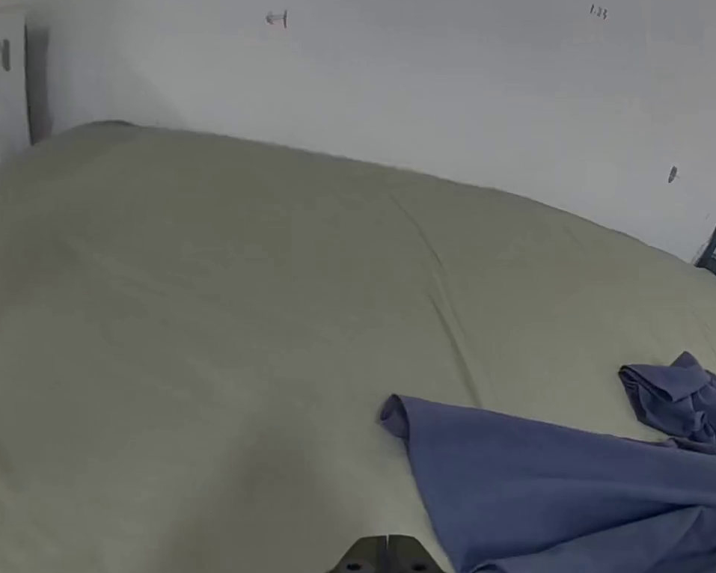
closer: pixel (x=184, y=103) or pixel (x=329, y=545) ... Pixel (x=329, y=545)
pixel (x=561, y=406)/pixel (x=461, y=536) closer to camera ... Pixel (x=461, y=536)
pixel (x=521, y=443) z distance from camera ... 10 inches
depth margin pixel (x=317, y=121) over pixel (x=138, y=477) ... 26 inches
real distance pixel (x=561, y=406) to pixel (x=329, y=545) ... 9 inches
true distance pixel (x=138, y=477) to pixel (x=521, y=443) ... 9 inches
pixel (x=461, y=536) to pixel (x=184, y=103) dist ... 39 inches
